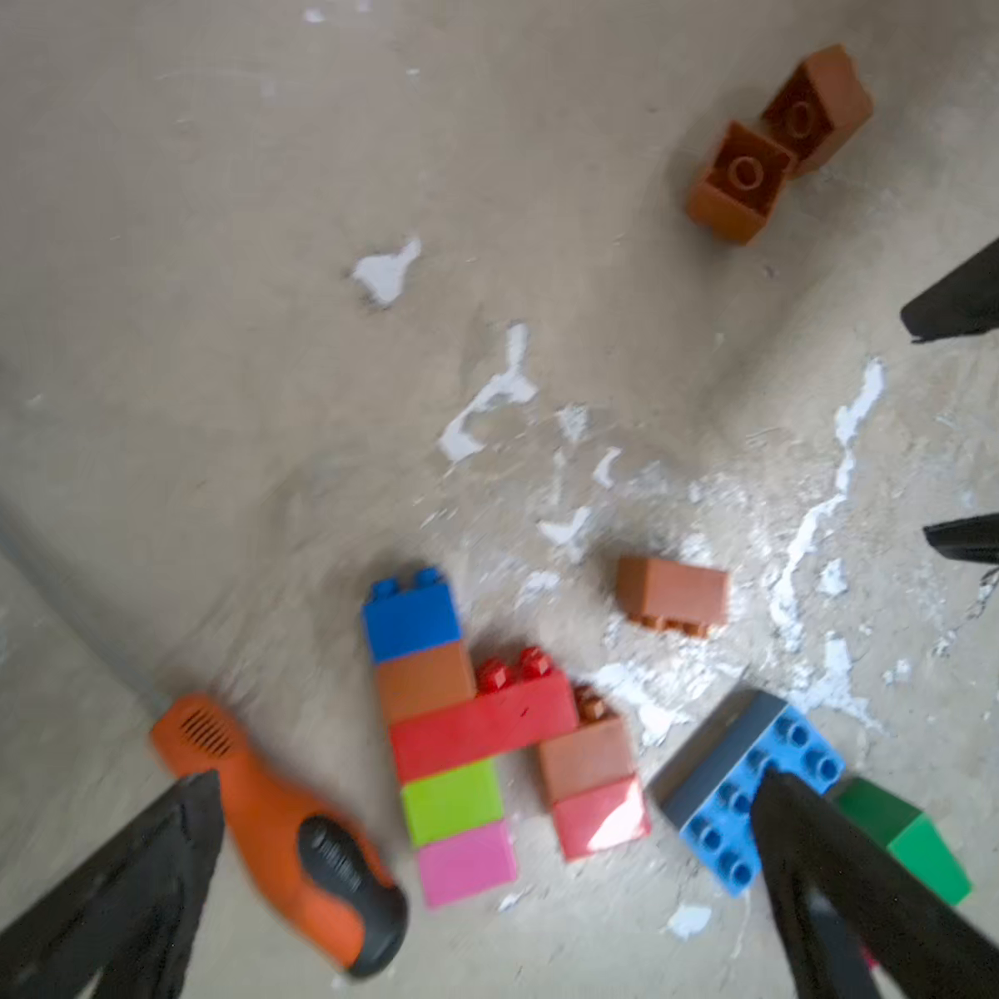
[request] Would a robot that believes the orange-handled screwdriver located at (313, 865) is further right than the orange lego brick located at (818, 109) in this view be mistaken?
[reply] yes
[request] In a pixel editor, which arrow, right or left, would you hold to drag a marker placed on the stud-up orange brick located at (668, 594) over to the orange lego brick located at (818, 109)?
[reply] right
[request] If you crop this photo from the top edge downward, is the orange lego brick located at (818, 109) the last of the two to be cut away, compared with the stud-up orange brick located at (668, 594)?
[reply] no
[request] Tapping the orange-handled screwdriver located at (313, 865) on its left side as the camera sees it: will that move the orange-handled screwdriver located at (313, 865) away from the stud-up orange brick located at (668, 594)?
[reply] no
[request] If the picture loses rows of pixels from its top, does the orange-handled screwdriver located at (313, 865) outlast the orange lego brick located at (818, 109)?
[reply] yes
